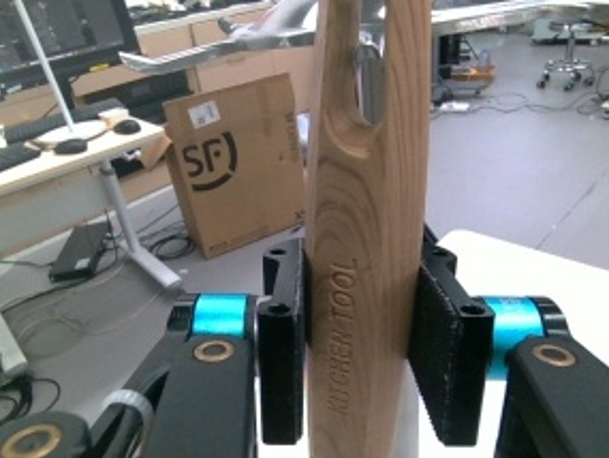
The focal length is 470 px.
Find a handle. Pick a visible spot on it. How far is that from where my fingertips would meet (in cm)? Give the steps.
Where the fingertips would meet: at (349, 287), depth ≈ 11.4 cm
Handle: at (368, 157), depth ≈ 8.4 cm
Ahead = object depth − fingertip depth = 8.4 − 11.4 = -3.0 cm
Right of the fingertips ≈ 0.1 cm
Down from the fingertips ≈ -2.5 cm
Total distance = √(ahead² + right² + down²) = √((-3.0)² + 0.1² + (-2.5)²) = 3.9 cm
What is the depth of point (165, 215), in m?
2.387
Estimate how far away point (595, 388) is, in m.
0.063
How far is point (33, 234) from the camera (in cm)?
171.3
